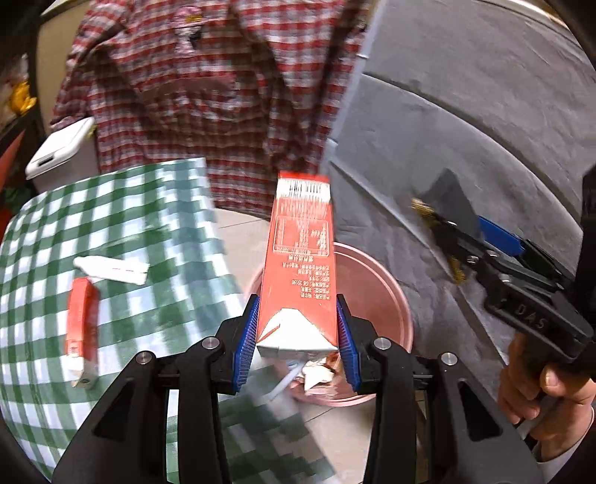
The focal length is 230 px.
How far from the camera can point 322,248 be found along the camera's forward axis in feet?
0.407

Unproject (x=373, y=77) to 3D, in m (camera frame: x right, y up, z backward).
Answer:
(0.127, 0.277, -0.298)

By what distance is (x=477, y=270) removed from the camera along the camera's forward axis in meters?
0.104

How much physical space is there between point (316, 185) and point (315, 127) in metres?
0.374

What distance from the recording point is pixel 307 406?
422mm

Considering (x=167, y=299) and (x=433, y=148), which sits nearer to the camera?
(x=167, y=299)

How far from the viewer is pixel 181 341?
194 mm

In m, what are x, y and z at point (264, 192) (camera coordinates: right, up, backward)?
(-0.103, 0.151, -0.673)

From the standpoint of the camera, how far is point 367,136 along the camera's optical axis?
1.153 feet

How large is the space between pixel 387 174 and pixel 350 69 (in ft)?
0.729

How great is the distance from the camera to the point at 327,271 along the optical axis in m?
0.117

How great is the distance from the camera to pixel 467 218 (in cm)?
15.3

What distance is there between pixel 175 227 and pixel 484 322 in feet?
1.453

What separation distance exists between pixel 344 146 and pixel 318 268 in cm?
35.6

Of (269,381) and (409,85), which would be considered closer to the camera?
(269,381)

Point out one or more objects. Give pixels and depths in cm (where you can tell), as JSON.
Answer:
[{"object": "red carton", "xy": [300, 261], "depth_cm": 11.9}, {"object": "green checked table", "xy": [142, 209], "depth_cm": 28.3}, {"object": "small red box", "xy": [80, 328]}, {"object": "pink bin", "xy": [404, 309], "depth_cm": 32.3}, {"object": "white tube", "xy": [112, 266], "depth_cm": 21.5}]

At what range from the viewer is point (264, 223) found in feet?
2.449

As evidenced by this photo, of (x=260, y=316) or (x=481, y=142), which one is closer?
(x=260, y=316)
